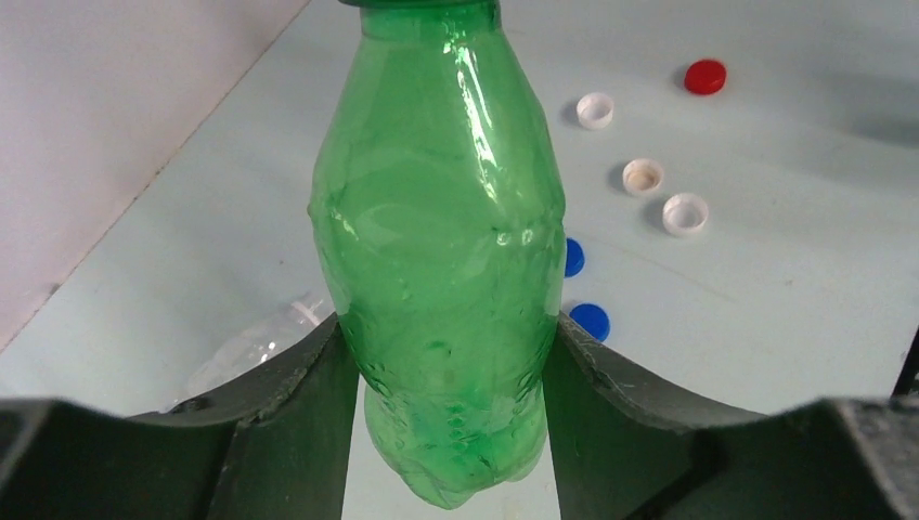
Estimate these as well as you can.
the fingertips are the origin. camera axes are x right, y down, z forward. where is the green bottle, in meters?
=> (-0.002, -0.029, -0.066)
